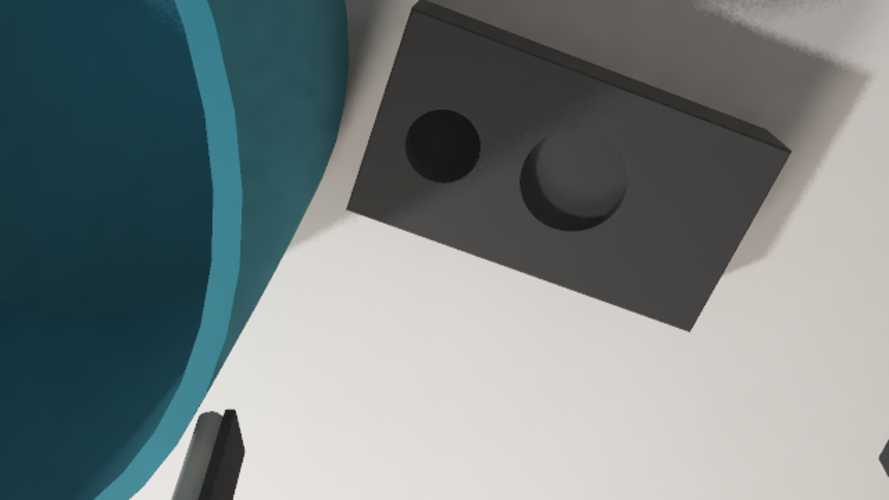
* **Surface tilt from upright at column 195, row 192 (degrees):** 90 deg
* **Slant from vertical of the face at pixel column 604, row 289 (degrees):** 90 deg
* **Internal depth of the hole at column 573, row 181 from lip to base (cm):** 0.4 centimeters
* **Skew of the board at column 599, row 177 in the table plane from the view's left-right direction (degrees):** 20 deg
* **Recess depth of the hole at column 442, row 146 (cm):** 0.9 centimeters
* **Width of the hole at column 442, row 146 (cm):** 1.7 centimeters
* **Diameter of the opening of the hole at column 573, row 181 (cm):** 2.5 centimeters
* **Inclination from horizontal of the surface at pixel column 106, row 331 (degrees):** 87 deg
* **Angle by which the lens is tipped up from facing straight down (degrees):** 24 deg
